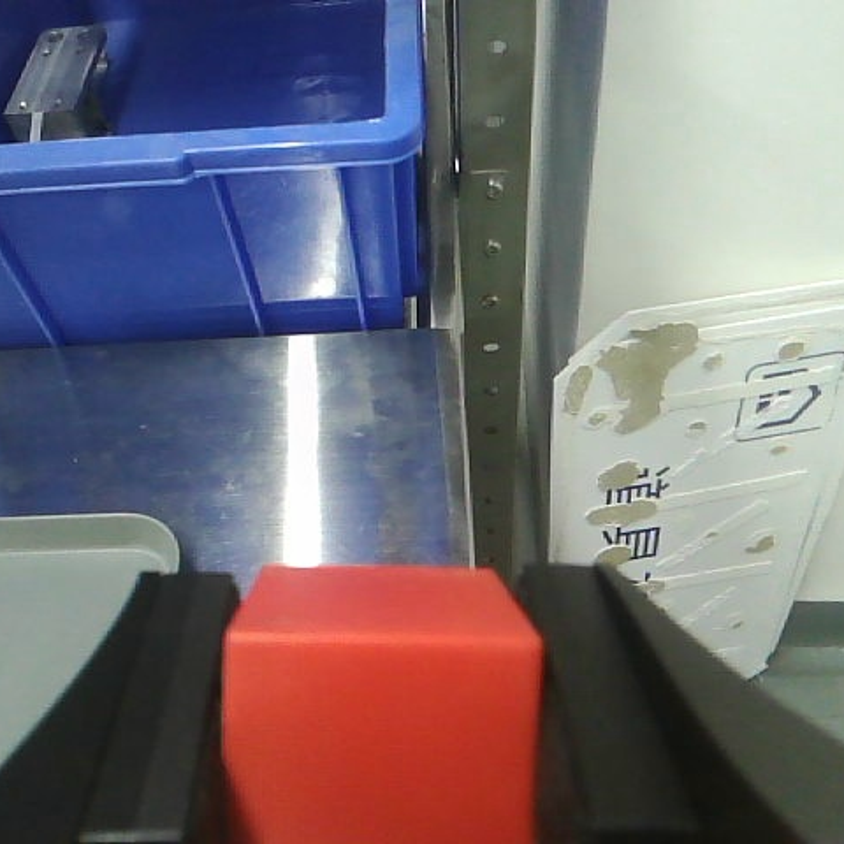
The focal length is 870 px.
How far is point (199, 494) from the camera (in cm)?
46.0
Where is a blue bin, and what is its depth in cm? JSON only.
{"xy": [247, 197], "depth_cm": 47.8}
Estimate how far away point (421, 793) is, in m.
0.091
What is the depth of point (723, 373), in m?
0.824
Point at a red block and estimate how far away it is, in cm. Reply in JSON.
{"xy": [380, 698], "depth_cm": 8.9}
